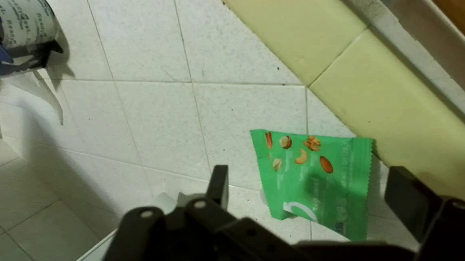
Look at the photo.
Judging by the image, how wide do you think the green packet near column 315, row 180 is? Roughly 6.9 cm
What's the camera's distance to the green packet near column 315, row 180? Roughly 23.2 cm
